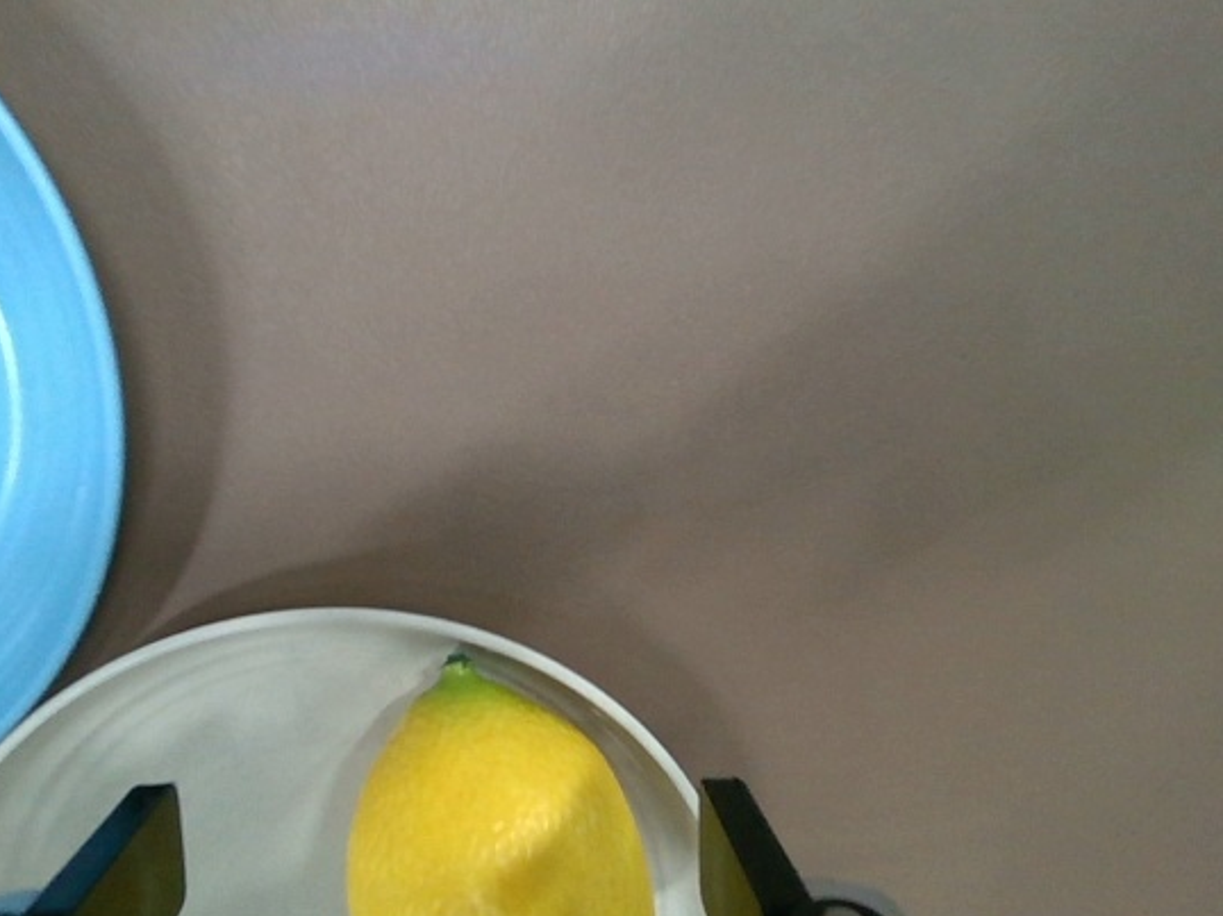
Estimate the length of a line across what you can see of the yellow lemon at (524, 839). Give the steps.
True size: about 5.9 cm
Endpoints: (348, 839), (642, 839)
Size in the image = 642 - 348 = 294 px
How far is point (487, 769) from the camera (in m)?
0.167
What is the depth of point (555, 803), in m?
0.165
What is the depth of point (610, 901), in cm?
16.5
